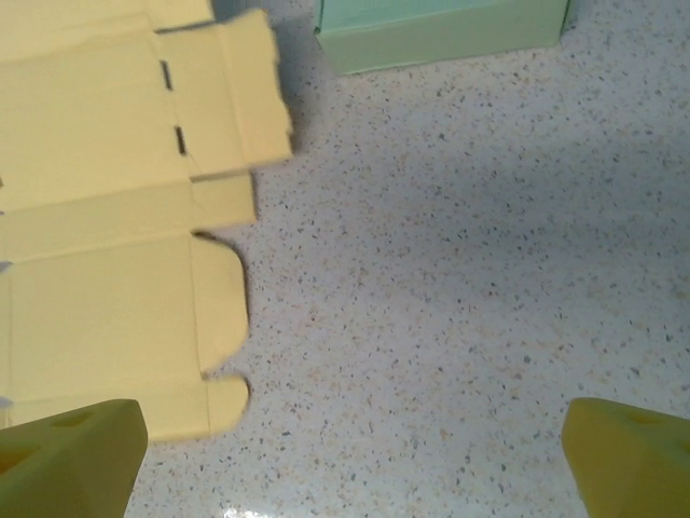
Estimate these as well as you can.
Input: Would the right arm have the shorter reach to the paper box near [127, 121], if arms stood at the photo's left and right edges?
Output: no
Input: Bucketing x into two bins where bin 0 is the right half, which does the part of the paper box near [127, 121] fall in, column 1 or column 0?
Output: column 1
